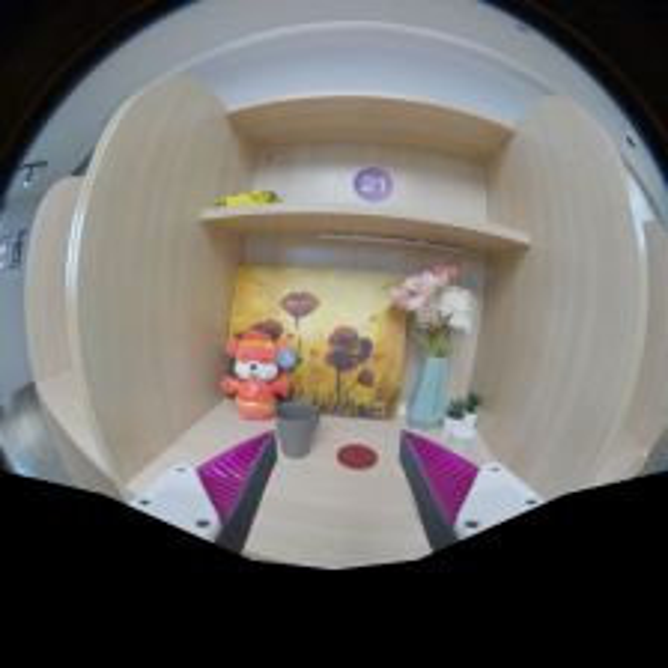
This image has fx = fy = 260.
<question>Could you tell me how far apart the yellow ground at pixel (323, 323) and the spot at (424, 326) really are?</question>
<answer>About 26.6 cm</answer>
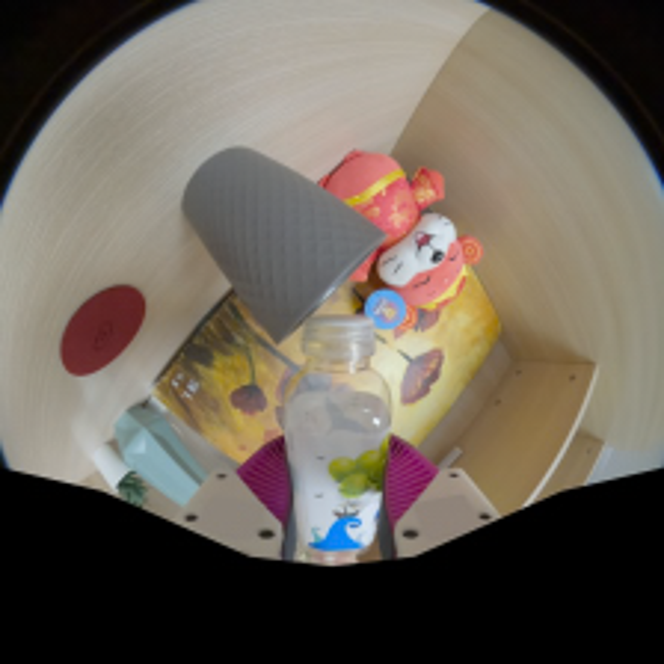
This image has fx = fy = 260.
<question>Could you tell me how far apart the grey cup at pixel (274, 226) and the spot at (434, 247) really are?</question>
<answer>About 20.5 cm</answer>
